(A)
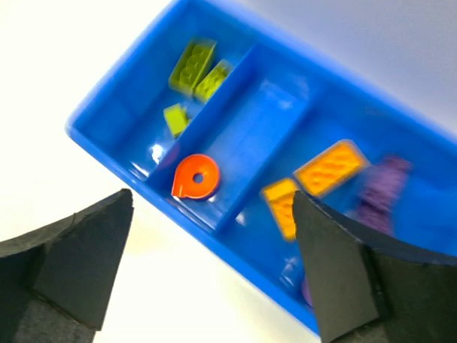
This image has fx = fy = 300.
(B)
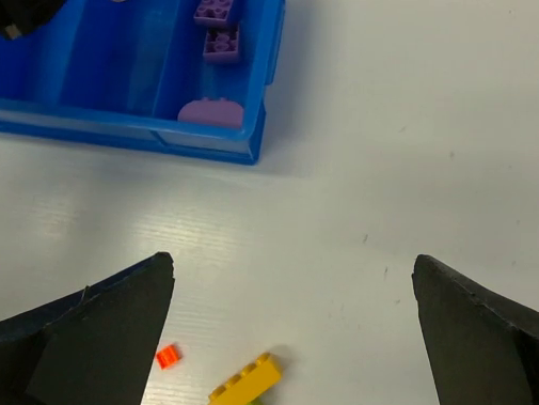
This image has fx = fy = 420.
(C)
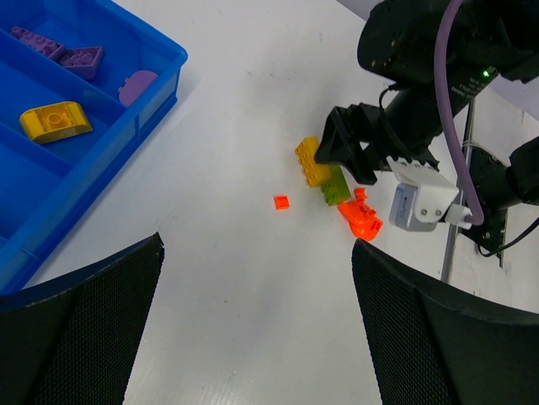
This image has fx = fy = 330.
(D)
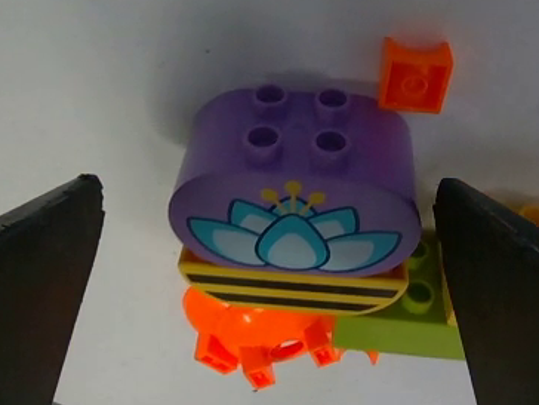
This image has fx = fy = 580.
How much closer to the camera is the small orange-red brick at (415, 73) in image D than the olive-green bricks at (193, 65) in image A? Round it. 19 cm
